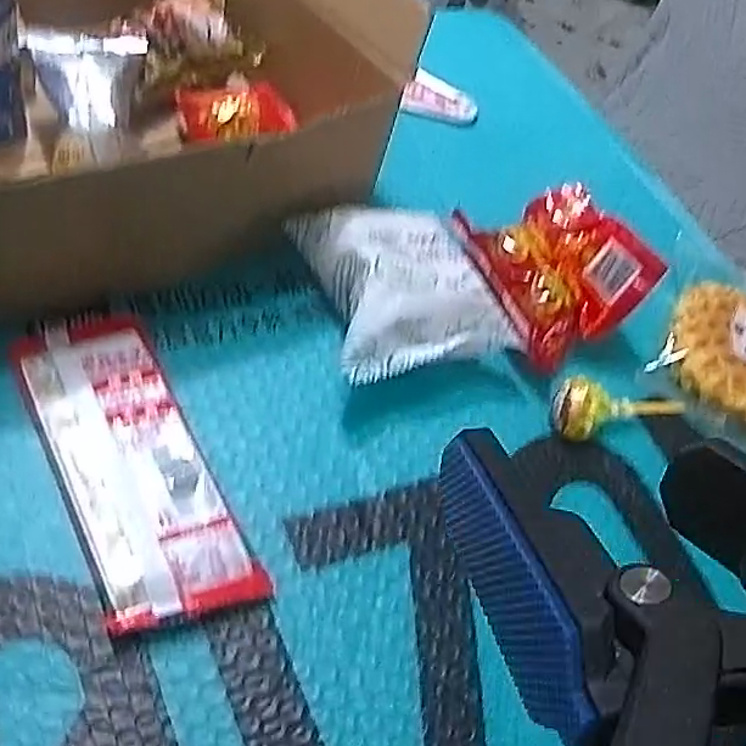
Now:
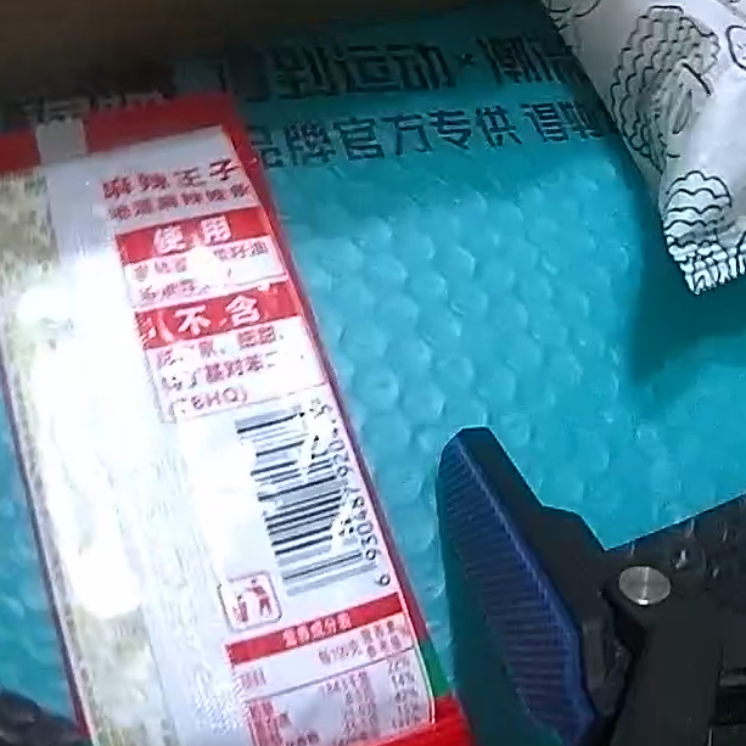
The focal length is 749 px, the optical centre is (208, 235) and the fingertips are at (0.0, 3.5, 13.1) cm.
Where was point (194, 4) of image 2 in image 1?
[117, 272]
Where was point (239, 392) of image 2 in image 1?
[151, 443]
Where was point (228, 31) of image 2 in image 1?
[135, 281]
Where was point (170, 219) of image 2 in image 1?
[114, 374]
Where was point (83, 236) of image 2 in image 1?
[76, 382]
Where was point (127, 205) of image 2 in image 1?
[93, 368]
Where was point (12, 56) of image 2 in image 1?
[28, 300]
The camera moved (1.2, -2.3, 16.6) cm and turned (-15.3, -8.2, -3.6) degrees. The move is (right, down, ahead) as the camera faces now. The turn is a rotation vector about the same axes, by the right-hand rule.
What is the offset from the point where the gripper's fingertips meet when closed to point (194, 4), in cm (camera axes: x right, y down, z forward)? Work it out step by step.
In image 1: (117, 272)
Lens distortion: too large to triangulate
Depth ≈ 15.0 cm
Right of the camera ≈ -0.3 cm
Down from the camera ≈ -4.8 cm
From the fingertips = (right, down, depth) − fingertips = (-0.3, -4.8, 15.0) − (0.0, 3.5, 13.1) = (-0.3, -8.3, 1.9) cm
Between the fingers? no
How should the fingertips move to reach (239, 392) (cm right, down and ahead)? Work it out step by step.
In image 1: (151, 443)
Lens distortion: small
Corrected for the turn = (151, 443) rotated by (15.3, 8.2, 3.6) degrees = (253, 237)
Disparity in y = 237 − 392 = -155 px
Pixels from centre = 237 − 235 = 2 px
Depth = (focal length × move down − pixels from centre × move ahead) / disparity = (749 × (-2.3) − 2 × 16.6) / (-155) = (-1722.7 − 33.2) / (-155) = -1755.9 / (-155) = 11.3 cm
Right of the camera = (x − centre x) × depth / focal length = (239 − 208) × 11.3 / 749 = 0.5 cm
Down from the camera = (y − centre y) × depth / focal length = (392 − 235) × 11.3 / 749 = 2.4 cm
From the fingertips = (right, down, depth) − fingertips = (0.5, 2.4, 11.3) − (0.0, 3.5, 13.1) = (0.5, -1.1, -1.8) cm
Between the fingers? maybe
